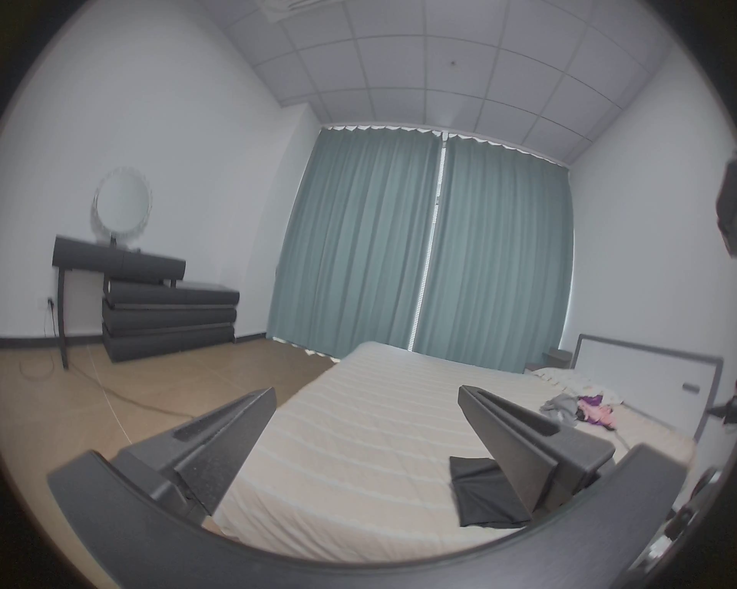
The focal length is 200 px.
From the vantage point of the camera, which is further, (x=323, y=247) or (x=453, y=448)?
(x=323, y=247)

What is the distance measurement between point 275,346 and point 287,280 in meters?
0.769

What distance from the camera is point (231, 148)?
4.625 ft

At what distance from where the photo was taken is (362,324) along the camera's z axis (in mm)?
2031

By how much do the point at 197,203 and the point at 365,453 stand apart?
6.992 feet

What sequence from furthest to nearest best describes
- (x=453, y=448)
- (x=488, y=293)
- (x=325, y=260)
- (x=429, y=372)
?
(x=325, y=260)
(x=488, y=293)
(x=429, y=372)
(x=453, y=448)

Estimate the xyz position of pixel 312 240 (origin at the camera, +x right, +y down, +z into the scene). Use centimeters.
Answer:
(-62.6, -62.6, 218.1)

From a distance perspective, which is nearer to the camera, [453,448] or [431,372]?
[453,448]

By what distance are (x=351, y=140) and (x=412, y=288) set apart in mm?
2004

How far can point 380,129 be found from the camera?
205.4cm

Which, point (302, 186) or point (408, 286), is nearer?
point (408, 286)

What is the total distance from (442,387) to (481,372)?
612mm

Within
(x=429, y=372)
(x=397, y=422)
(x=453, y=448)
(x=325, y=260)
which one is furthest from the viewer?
(x=325, y=260)

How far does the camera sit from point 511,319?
1.728 m

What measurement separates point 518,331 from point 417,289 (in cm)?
114.1

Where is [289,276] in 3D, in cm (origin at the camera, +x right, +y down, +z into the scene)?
(-90.6, -22.0, 222.1)

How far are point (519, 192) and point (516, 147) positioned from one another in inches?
25.41

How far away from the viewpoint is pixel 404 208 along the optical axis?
6.454 feet

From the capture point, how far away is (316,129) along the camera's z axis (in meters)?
2.146

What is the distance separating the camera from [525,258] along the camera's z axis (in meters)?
1.697

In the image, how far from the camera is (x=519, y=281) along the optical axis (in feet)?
5.612

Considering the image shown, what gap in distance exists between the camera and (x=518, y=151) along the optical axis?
1.705 metres

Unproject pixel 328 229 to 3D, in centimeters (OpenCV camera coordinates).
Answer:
(-44.4, -73.6, 214.7)
